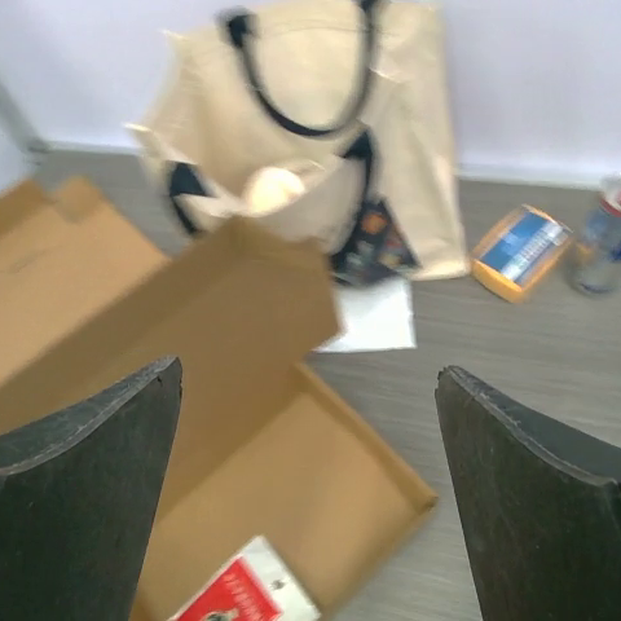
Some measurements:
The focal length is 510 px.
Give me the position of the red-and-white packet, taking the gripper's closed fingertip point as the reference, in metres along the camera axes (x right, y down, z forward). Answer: (-0.052, 0.232, 0.304)
